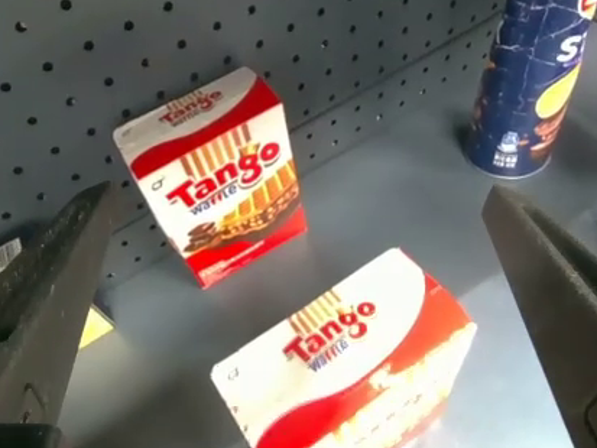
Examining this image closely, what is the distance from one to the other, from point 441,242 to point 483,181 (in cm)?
7.2

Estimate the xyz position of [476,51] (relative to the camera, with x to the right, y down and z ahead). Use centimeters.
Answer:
(16.8, -16.4, 46.4)

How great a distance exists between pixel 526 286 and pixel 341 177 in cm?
31.9

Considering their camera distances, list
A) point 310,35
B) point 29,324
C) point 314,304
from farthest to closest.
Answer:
1. point 310,35
2. point 314,304
3. point 29,324

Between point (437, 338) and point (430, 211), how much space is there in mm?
216

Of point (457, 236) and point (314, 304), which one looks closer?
point (314, 304)

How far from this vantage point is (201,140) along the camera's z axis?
27.6 centimetres

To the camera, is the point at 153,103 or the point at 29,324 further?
the point at 153,103

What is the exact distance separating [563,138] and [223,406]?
13.99 inches

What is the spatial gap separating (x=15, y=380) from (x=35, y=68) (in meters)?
0.23

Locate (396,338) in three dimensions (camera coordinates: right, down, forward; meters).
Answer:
(0.038, 0.045, 0.188)

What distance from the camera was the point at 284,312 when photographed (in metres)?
0.35

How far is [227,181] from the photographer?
0.31 m

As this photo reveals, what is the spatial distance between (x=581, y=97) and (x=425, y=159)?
159 mm

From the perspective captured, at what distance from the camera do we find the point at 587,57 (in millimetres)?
479

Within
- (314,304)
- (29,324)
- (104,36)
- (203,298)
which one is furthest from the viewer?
(203,298)

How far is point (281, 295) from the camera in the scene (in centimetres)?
36.1

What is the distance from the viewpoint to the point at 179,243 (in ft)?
1.05

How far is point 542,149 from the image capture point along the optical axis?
0.37m

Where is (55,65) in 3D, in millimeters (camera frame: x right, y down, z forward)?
(-134, -87, 251)

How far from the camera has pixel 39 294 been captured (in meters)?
0.08

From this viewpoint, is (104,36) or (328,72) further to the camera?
(328,72)

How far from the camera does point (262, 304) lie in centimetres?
35.9
